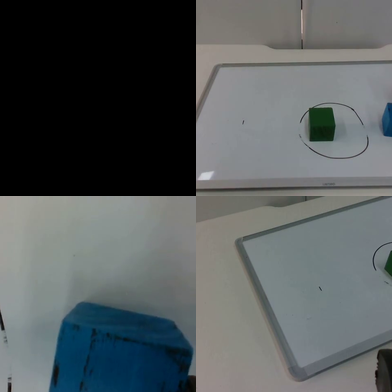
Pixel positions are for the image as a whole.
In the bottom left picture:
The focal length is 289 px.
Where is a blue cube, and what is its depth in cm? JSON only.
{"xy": [117, 372], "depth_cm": 10.4}
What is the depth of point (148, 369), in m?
0.103
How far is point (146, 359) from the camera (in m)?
0.103
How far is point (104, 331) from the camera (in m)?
0.105
